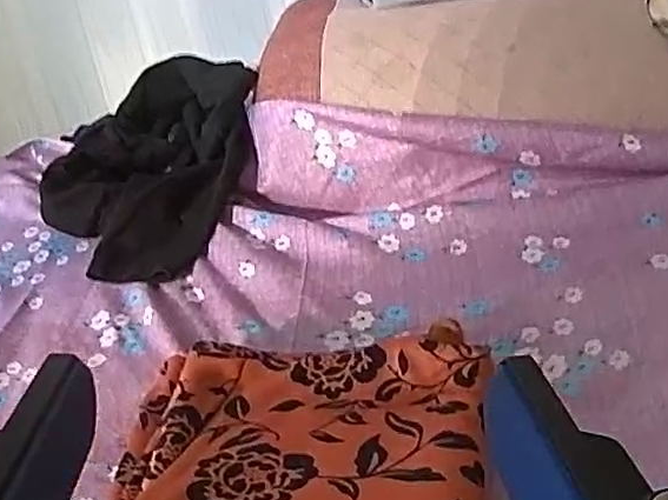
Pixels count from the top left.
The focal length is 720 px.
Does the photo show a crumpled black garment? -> Yes
